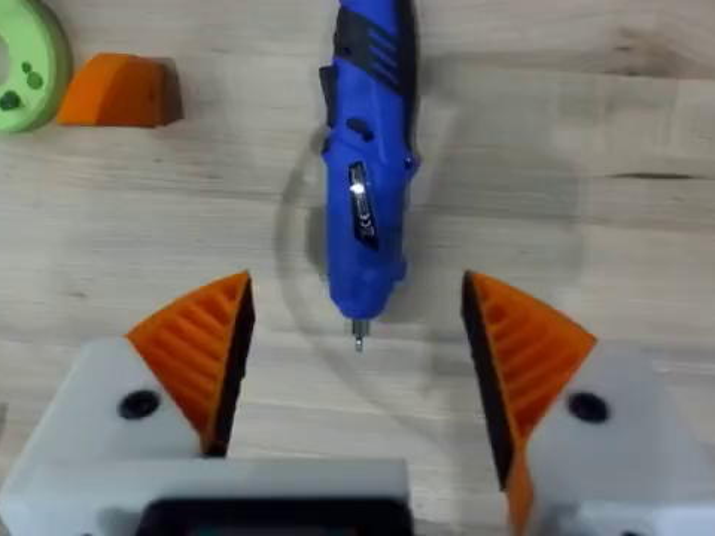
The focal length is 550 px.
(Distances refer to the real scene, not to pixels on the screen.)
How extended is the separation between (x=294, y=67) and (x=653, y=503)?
30.2 centimetres

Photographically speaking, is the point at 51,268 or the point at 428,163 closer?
the point at 428,163

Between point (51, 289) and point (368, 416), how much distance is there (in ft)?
0.785

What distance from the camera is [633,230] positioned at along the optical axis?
348 millimetres

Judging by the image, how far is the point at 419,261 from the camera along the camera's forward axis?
36.0 centimetres

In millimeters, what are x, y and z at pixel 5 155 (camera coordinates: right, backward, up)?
(-233, -356, 75)

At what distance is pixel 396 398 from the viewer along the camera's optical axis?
1.262ft

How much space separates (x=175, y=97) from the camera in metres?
0.341

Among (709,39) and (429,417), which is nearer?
(709,39)

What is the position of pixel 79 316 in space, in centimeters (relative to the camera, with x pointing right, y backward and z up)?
(-19.6, -38.2, -3.4)

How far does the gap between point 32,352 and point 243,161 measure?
211 mm

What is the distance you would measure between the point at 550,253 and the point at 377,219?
0.122 metres

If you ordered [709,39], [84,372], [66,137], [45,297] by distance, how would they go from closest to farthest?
[84,372] < [709,39] < [66,137] < [45,297]

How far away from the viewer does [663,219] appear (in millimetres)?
345

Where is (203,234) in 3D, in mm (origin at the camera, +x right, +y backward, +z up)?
(-103, -362, 22)

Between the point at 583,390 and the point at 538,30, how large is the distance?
0.265m

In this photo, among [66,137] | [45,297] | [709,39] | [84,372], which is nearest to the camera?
[84,372]

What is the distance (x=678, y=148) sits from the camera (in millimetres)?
334

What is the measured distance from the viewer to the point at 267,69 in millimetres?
335

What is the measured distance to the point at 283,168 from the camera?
1.145 ft

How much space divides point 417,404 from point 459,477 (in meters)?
0.065

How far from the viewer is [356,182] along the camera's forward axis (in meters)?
0.306
